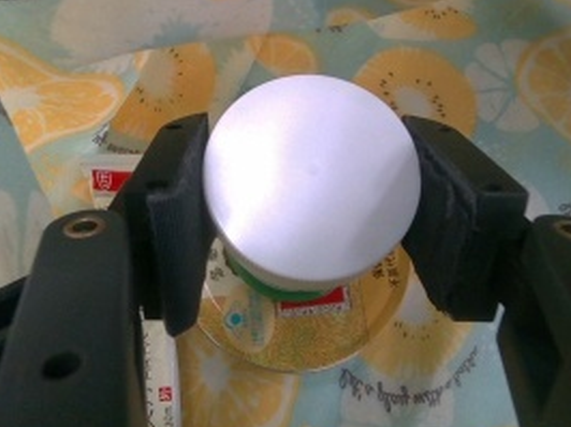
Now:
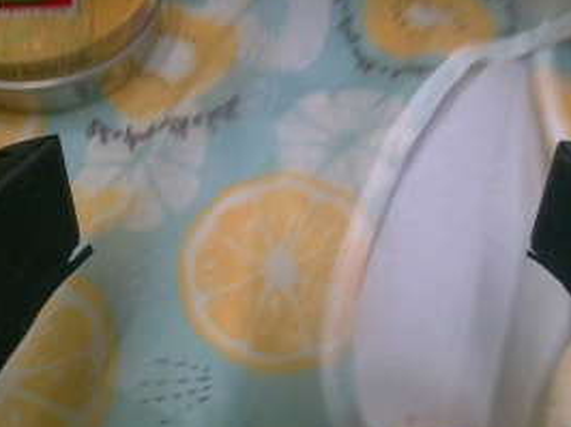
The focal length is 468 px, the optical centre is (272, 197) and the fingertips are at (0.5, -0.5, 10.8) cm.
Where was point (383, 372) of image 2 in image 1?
out of view
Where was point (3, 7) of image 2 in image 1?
[286, 307]
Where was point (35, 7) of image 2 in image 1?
[313, 305]
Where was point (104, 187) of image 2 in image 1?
out of view
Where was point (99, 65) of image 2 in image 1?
[364, 344]
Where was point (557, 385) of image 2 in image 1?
out of view
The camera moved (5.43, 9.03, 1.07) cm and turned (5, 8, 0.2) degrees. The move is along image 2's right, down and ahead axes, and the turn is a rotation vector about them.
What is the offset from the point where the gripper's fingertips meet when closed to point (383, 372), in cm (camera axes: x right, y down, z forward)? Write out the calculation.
Same point in image 1: out of view, so can't triangulate
Depth: about 11.6 cm
Right of the camera = (x - centre x) * depth / focal length = (383 - 272) * 11.6 / 468 = 2.8 cm
Down from the camera = (y - centre y) * depth / focal length = (372 - 197) * 11.6 / 468 = 4.3 cm
From the fingertips = (right, down, depth) - fingertips = (2.8, 4.3, 11.6) - (0.5, -0.5, 10.8) = (2.3, 4.8, 0.8) cm
Between the fingers? no
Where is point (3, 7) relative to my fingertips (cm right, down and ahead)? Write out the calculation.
Same point in image 1: (286, 307)
Lens distortion: small
Without the rotation = (286, 307) rotated by (-5, -8, -0.2) degrees = (220, 352)
Shift in y = 352 - 7 = 345 px
Pixels from centre = 352 - 197 = 155 px
Depth = (focal length * move down - pixels from centre * move ahead) / shift = (468 * 9.03 - 155 * 1.07) / 345 = (4226.04 - 165.85) / 345 = 4060.19 / 345 = 11.8 cm
Right of the camera: about -6.9 cm
Down from the camera: about -4.9 cm
From the fingertips = (right, down, depth) - fingertips = (-6.9, -4.9, 11.8) - (0.5, -0.5, 10.8) = (-7.4, -4.4, 1.0) cm
Between the fingers? no
